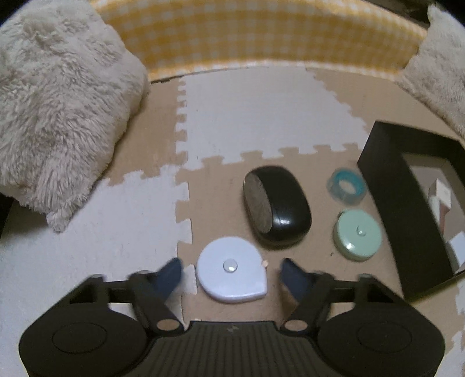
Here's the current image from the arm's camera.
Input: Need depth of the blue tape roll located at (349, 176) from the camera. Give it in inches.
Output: 8.5 in
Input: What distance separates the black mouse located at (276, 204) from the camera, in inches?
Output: 6.8 in
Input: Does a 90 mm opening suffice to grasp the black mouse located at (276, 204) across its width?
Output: yes
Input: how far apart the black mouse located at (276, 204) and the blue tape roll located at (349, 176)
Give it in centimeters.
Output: 11.0 cm
